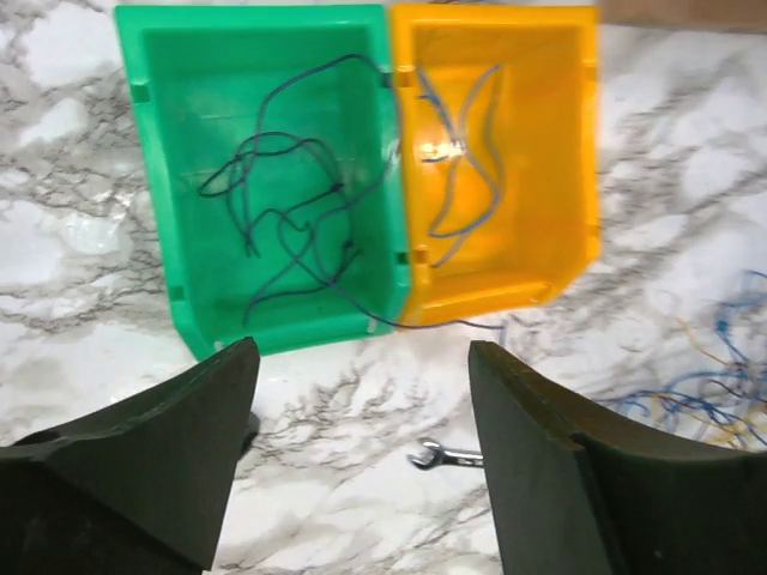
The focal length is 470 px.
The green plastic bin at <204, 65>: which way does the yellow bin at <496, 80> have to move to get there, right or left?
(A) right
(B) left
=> (B)
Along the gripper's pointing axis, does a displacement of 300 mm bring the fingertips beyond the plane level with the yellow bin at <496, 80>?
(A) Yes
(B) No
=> (A)
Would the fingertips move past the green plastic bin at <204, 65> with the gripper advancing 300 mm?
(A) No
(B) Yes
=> (B)
